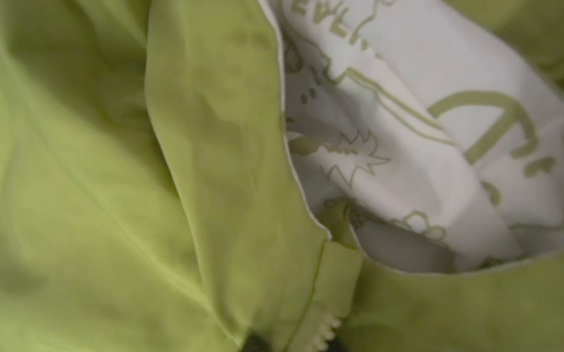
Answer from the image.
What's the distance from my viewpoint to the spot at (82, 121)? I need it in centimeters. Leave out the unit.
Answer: 10.3
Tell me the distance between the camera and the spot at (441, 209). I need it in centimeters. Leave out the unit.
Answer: 8.6
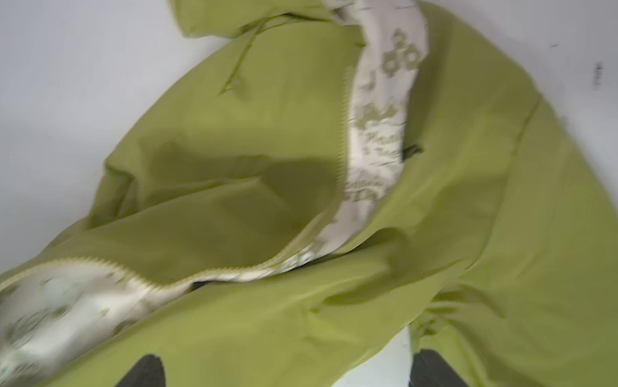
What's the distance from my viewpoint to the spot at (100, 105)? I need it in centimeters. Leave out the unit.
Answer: 42.5
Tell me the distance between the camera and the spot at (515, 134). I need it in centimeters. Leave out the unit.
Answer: 28.3
